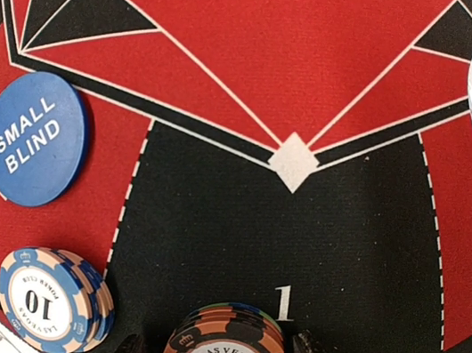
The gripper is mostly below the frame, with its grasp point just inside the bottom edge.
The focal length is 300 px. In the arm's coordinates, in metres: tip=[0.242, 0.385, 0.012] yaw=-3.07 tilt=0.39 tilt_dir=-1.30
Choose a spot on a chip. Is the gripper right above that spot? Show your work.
Chip: pixel (44, 296)
Going straight down, the gripper lands at: (218, 348)
Error right in the picture ≈ -0.056 m
Error up in the picture ≈ 0.020 m
Picture right, in the arm's axes = (cos(yaw), sin(yaw)) = (cos(-3.07), sin(-3.07)) = (-0.997, -0.072)
Picture up, in the arm's axes = (-sin(yaw), cos(yaw)) = (0.072, -0.997)
Move = error right · picture right + error up · picture up = -0.056 · (-0.997, -0.072) + 0.020 · (0.072, -0.997) = (0.057, -0.016) m
Goal = tip + move = (0.242, 0.385) + (0.057, -0.016) = (0.299, 0.369) m
Distance to move = √(0.057² + (-0.016)²) = 0.059 m
Lined up (within 0.02 m)? 0.059 ≥ 0.02, so no
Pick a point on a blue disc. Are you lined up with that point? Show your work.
Blue disc: pixel (37, 123)
Going straight down, the gripper lands at: (218, 348)
Error right in the picture ≈ -0.060 m
Error up in the picture ≈ 0.078 m
Picture right, in the arm's axes = (cos(yaw), sin(yaw)) = (cos(-3.07), sin(-3.07)) = (-0.997, -0.072)
Picture up, in the arm's axes = (-sin(yaw), cos(yaw)) = (0.072, -0.997)
Move = error right · picture right + error up · picture up = -0.060 · (-0.997, -0.072) + 0.078 · (0.072, -0.997) = (0.065, -0.073) m
Goal = tip + move = (0.242, 0.385) + (0.065, -0.073) = (0.307, 0.312) m
Distance to move = √(0.065² + (-0.073)²) = 0.098 m
Lined up (within 0.02 m)? 0.098 ≥ 0.02, so no
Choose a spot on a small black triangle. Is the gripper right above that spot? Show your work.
Small black triangle: pixel (99, 12)
Going straight down, the gripper lands at: (218, 348)
Error right in the picture ≈ -0.039 m
Error up in the picture ≈ 0.118 m
Picture right, in the arm's axes = (cos(yaw), sin(yaw)) = (cos(-3.07), sin(-3.07)) = (-0.997, -0.072)
Picture up, in the arm's axes = (-sin(yaw), cos(yaw)) = (0.072, -0.997)
Move = error right · picture right + error up · picture up = -0.039 · (-0.997, -0.072) + 0.118 · (0.072, -0.997) = (0.047, -0.115) m
Goal = tip + move = (0.242, 0.385) + (0.047, -0.115) = (0.289, 0.270) m
Distance to move = √(0.047² + (-0.115)²) = 0.124 m
Lined up (within 0.02 m)? 0.124 ≥ 0.02, so no
